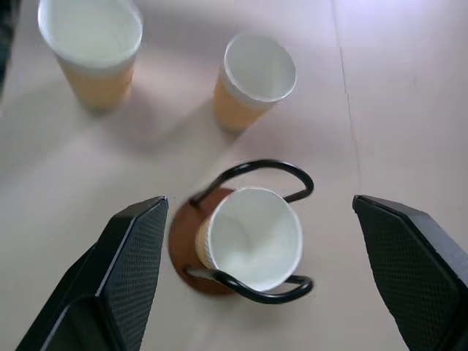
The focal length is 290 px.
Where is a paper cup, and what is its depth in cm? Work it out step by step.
Position in the image: (257, 74)
Opposite edges: (242, 128), (268, 38)
Apparent size = √((268 − 242)² + (128 − 38)²) = 94 px
Physical size ≈ 9.6 cm
Distance = focal length × physical size ÷ apparent size = 290 × 9.6 ÷ 94 = 29.6 cm
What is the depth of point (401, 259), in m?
0.076
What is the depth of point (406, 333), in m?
0.073
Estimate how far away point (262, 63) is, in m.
0.296
